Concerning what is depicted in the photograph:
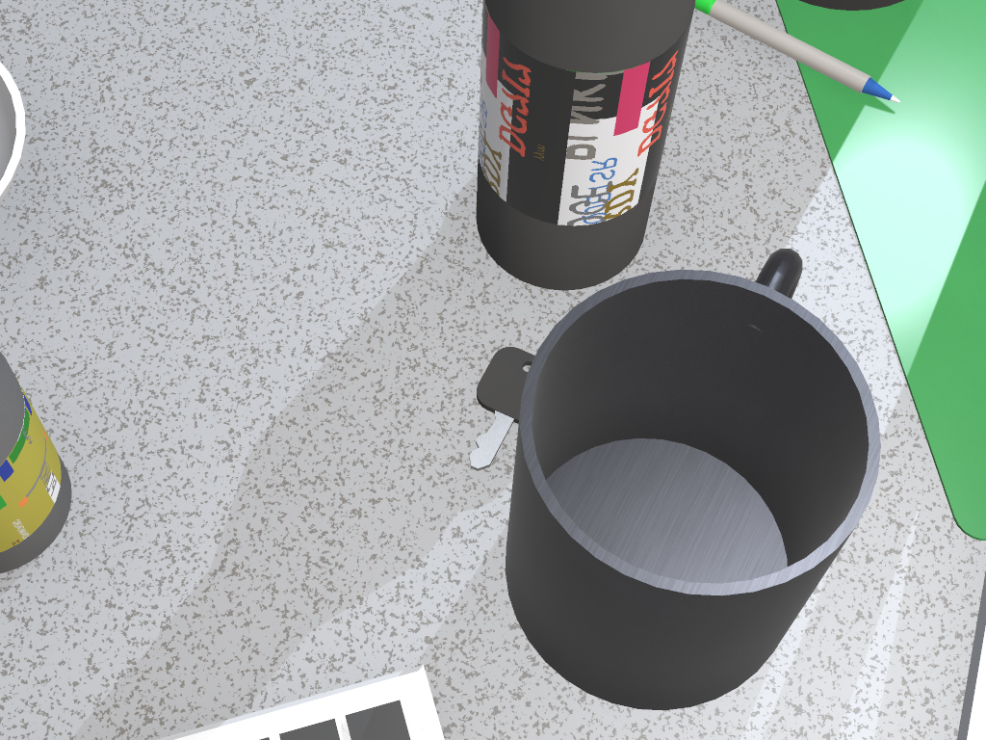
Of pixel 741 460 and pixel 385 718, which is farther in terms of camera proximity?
pixel 741 460

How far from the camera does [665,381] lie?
43.9 centimetres

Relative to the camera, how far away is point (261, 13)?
0.558 m

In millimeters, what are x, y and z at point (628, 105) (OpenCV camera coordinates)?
(38, -75, 419)

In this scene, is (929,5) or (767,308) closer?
(767,308)

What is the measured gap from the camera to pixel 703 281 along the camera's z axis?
0.389 m

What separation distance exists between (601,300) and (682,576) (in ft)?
0.363

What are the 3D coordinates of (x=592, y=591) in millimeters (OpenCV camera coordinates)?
(25, 55, 370)

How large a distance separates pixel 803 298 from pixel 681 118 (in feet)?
0.277

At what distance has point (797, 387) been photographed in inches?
16.04

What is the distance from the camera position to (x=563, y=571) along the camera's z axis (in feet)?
1.229

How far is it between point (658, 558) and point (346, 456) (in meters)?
0.104

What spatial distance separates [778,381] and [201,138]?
0.235 m

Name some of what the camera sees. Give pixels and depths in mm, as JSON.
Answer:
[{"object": "mug", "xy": [683, 481], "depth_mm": 468}]

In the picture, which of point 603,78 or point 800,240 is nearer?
point 603,78

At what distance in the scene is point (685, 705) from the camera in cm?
43.6

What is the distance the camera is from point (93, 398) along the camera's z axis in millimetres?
480

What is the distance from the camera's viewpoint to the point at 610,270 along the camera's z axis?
502 mm
